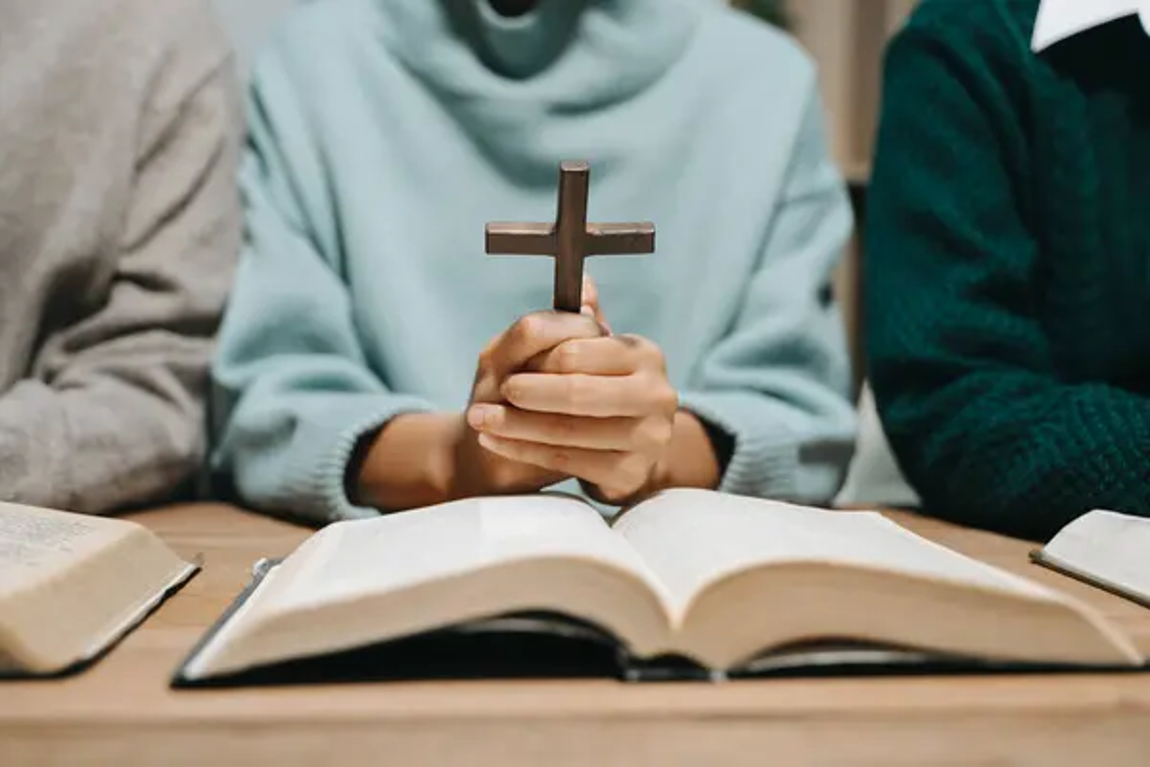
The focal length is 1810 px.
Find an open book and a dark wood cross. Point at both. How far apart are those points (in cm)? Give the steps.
Open book: at (650, 589), depth ≈ 68.1 cm
Dark wood cross: at (572, 236), depth ≈ 81.3 cm
Gap across the image ≈ 14.7 cm
Depth gap = 81.3 - 68.1 = 13.2 cm
Straight-line distance = sqrt(gap across the image^2 + depth gap^2) = sqrt(14.7^2 + 13.2^2) = 19.8 cm
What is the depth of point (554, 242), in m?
0.819
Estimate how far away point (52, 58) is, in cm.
111.9
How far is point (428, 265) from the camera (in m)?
1.175
